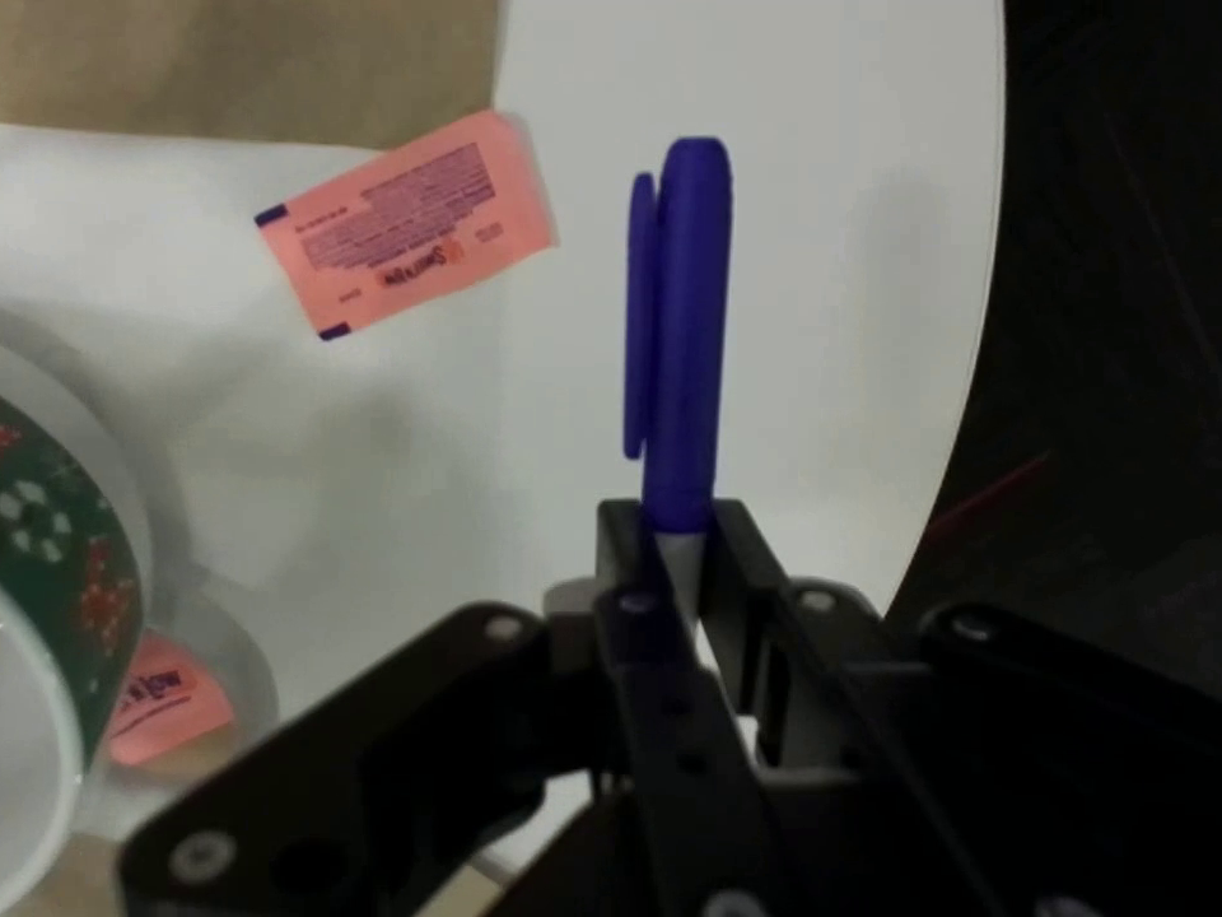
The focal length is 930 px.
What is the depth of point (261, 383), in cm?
23.3
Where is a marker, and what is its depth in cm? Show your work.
Location: (676, 212)
Edges: (625, 376), (721, 382)
Apparent size = √((721 − 625)² + (382 − 376)²) = 96 px
Actual size ≈ 1.6 cm
Distance from the camera = focal length × actual size / apparent size = 930 × 1.6 / 96 = 15.5 cm
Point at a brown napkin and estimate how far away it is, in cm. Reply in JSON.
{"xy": [315, 71], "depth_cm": 20.1}
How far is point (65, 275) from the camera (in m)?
0.22
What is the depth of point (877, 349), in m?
0.24
